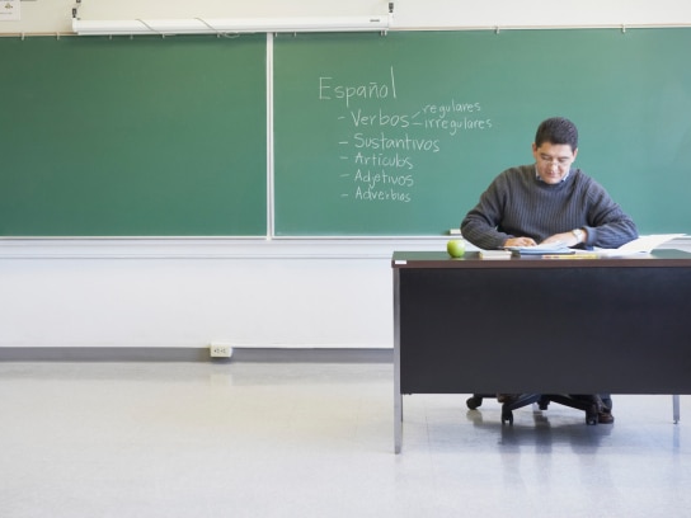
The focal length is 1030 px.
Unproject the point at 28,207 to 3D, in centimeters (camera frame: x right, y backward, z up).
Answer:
(-205, -660, 33)

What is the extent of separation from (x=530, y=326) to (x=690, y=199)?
2573 mm

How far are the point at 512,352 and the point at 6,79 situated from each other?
3943 millimetres

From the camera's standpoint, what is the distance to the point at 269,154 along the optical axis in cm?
650

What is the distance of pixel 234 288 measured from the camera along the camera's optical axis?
6.61m

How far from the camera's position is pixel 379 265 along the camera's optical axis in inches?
258

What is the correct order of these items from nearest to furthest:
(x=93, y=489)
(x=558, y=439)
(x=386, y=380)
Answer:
(x=93, y=489), (x=558, y=439), (x=386, y=380)

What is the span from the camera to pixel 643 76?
20.9ft

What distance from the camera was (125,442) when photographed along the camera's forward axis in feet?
14.8

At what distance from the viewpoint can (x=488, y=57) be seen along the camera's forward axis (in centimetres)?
640

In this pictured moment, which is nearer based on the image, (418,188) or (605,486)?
(605,486)

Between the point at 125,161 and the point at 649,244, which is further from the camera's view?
the point at 125,161

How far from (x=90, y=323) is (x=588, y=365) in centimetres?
358

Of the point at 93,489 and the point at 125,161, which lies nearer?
the point at 93,489

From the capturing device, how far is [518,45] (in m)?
6.39

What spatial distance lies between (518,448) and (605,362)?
52 cm

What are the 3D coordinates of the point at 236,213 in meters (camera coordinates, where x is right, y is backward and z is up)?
(-0.69, -6.54, 0.29)

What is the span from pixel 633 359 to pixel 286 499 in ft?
5.19

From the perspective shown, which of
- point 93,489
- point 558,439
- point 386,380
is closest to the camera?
point 93,489

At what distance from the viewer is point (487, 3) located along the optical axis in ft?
20.9

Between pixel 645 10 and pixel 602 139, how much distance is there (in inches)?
32.0

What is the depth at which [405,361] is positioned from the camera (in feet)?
14.2

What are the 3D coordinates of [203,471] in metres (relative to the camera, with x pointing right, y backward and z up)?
(-0.56, -4.04, -0.84)
